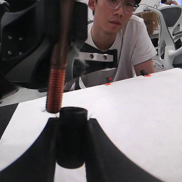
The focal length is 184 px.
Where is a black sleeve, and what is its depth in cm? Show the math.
Location: (71, 136)
Edges: (69, 168), (75, 107)
Size in pixels = sqrt((75 - 69)**2 + (168 - 107)**2) = 61 px
True size ~ 3.4 cm
Distance = focal length * true size / size in pixels = 184 * 3.4 / 61 = 10.3 cm
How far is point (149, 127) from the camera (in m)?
0.366
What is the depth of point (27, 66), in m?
0.134
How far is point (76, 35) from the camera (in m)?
0.094
